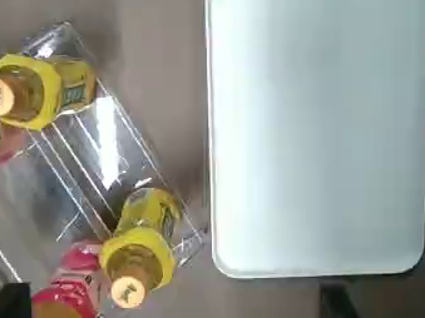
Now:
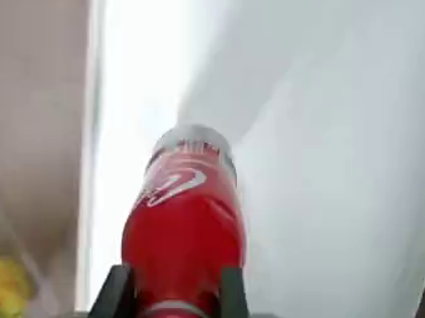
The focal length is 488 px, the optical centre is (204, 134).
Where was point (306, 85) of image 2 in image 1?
[329, 54]
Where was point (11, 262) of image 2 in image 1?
[168, 192]
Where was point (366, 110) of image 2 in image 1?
[366, 63]
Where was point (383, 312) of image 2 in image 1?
[407, 195]
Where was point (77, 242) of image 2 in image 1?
[207, 176]
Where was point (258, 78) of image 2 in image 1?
[301, 55]
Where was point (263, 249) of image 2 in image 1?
[323, 162]
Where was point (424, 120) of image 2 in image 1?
[401, 64]
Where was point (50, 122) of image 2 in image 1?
[185, 100]
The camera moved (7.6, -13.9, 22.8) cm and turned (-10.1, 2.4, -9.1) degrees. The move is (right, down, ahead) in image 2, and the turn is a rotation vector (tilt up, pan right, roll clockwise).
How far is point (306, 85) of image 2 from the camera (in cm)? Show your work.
In image 1: (329, 54)
Lens distortion: small
Corrected for the turn = (329, 54) rotated by (10.1, -2.4, 9.1) degrees = (331, -16)
Disparity in y = -16 - 85 = -101 px
Pixels from centre = -16 - 134 = -150 px
Depth = (focal length × move down - pixels from centre × move ahead) / disparity = (488 × (-13.9) - (-150) × 22.8) / (-101) = (-6783.2 - (-3420)) / (-101) = -3363.2 / (-101) = 33.3 cm
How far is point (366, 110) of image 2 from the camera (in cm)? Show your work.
In image 1: (366, 63)
Lens distortion: small
Corrected for the turn = (366, 63) rotated by (10.1, -2.4, 9.1) degrees = (365, 0)
Disparity in y = 0 - 110 = -110 px
Pixels from centre = 0 - 134 = -134 px
Depth = (focal length × move down - pixels from centre × move ahead) / disparity = (488 × (-13.9) - (-134) × 22.8) / (-110) = (-6783.2 - (-3055.2)) / (-110) = -3728 / (-110) = 33.9 cm
